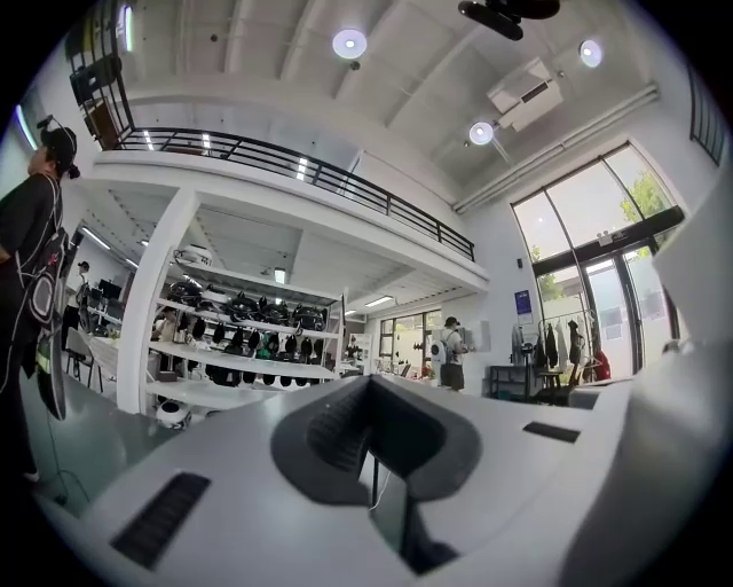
Prompt: Find the distance between pixel (229, 186) and the camera.
Response: 1.46 metres.

Prompt: What's the z-distance of pixel (362, 259) from the camera?
Response: 3.22 metres.

Prompt: How distant is pixel (486, 258) from pixel (362, 259)?
Response: 3.03 metres.

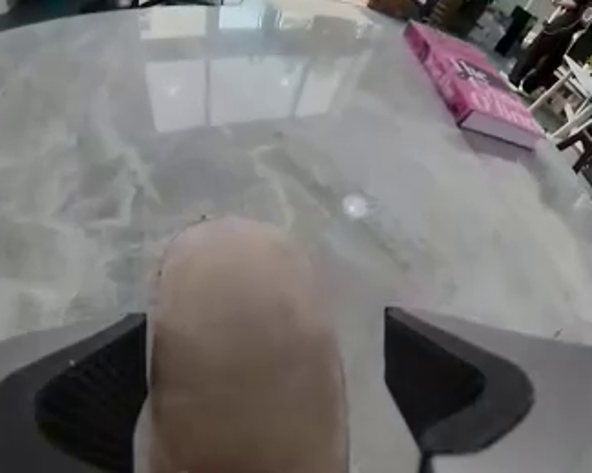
Prompt: Find the distance between pixel (474, 190) and the camera.
Response: 0.25 metres.

Prompt: What's the z-distance of pixel (380, 79) from the camera?
Response: 0.30 metres.

Prompt: How distant is pixel (304, 183) from pixel (360, 384)?
Response: 0.14 metres.

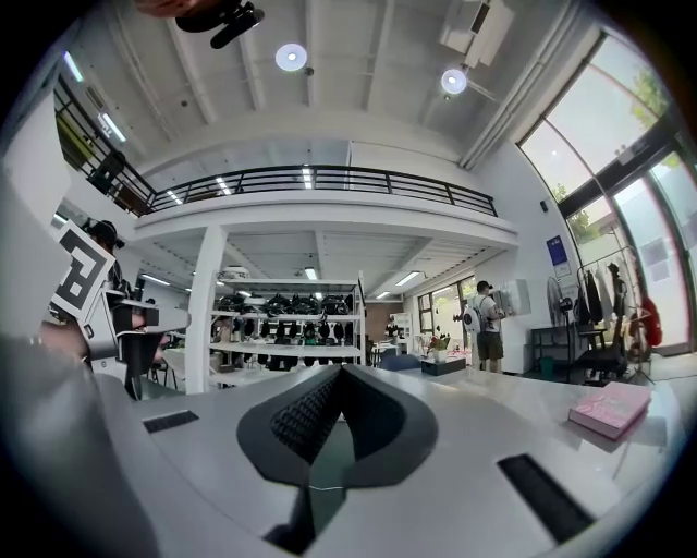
Prompt: Find the distance between pixel (321, 266) and the camera.
Response: 3.76 metres.

Prompt: What's the z-distance of pixel (279, 336) from the camera?
Response: 2.33 metres.

Prompt: How distant is pixel (279, 336) from pixel (374, 209)?
Response: 2.30 metres.

